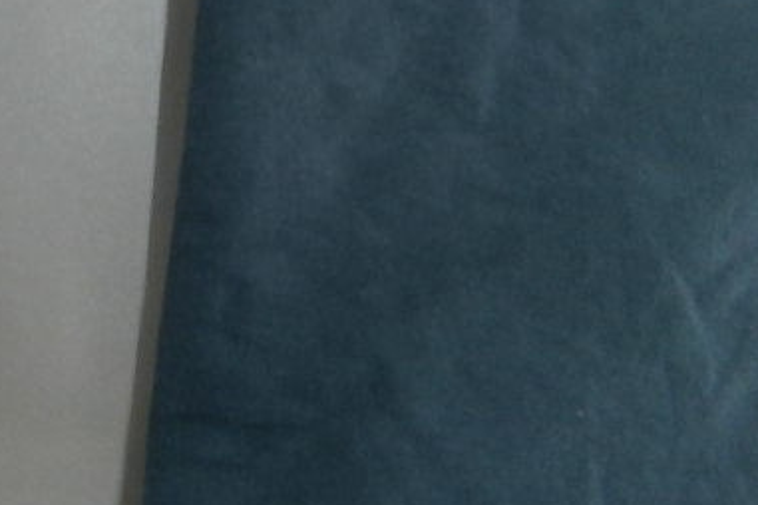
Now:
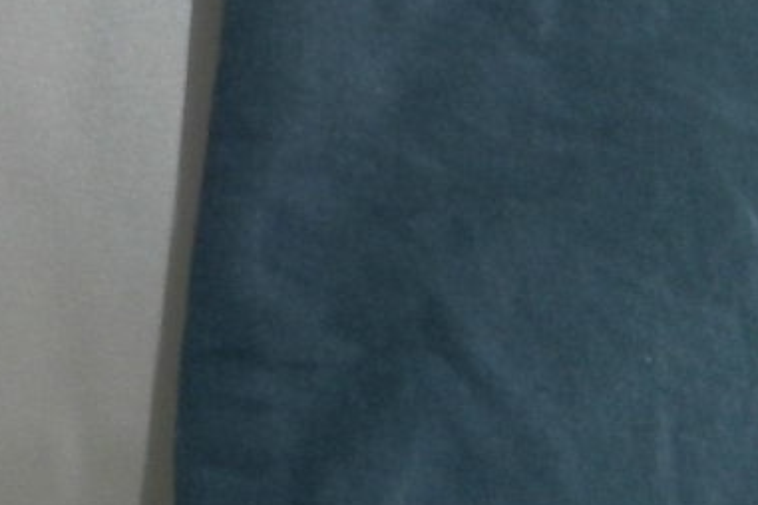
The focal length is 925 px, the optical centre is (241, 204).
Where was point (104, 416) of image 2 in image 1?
[82, 478]
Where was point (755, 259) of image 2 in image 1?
[681, 316]
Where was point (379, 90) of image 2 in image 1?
[330, 173]
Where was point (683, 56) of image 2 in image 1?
[612, 131]
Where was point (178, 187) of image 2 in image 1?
[148, 267]
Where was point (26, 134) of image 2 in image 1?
[10, 223]
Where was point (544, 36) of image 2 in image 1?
[482, 118]
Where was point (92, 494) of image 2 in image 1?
out of view
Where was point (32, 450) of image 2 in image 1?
out of view
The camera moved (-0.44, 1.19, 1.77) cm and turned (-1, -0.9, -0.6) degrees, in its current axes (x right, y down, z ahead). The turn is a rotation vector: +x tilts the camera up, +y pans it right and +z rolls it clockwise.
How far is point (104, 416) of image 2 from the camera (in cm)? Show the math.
Same point in image 1: (82, 478)
Lens distortion: small
Corrected for the turn = (82, 478) rotated by (1, 0.9, 0.6) degrees = (95, 458)
Disparity in y = 458 - 416 = 42 px
Pixels from centre = 458 - 204 = 254 px
Depth = (focal length × move down - pixels from centre × move ahead) / disparity = (925 × 1.19 - 254 × 1.77) / 42 = (1100.75 - 449.58) / 42 = 651.17 / 42 = 15.5 cm
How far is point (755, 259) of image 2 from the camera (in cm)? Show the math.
Same point in image 1: (681, 316)
Lens distortion: small
Corrected for the turn = (681, 316) rotated by (1, 0.9, 0.6) degrees = (697, 305)
Disparity in x = 697 - 755 = -58 px
Pixels from centre = 697 - 241 = 456 px
Depth = (focal length × move right - pixels from centre × move ahead) / disparity = (925 × (-0.44) - 456 × 1.77) / (-58) = (-407 - 807.12) / (-58) = -1214.12 / (-58) = 20.9 cm
